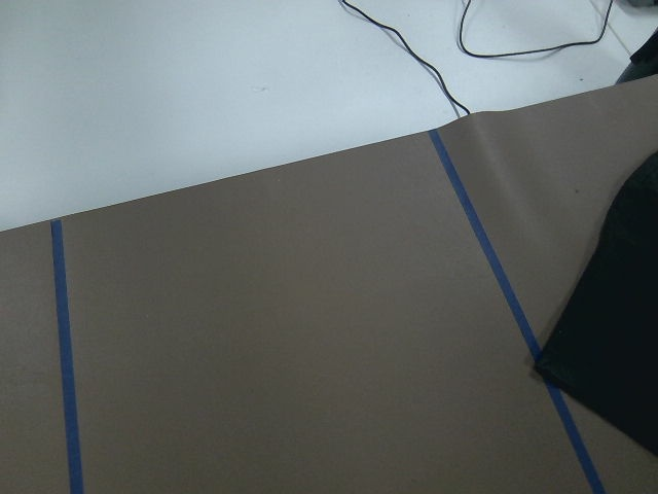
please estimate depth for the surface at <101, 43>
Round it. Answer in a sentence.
Along the camera's viewing axis, the surface at <101, 43> is 27 in out.
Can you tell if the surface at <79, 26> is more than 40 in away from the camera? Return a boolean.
false
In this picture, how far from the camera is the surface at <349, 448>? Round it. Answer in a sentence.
From the viewpoint of this photo, the surface at <349, 448> is 16 in away.
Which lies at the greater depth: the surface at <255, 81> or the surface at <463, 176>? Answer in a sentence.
Depth comparison of the surface at <255, 81> and the surface at <463, 176>: the farther is the surface at <255, 81>.
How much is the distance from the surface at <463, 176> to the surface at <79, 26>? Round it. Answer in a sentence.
Taking depth into account, the surface at <463, 176> and the surface at <79, 26> are 24 in apart.
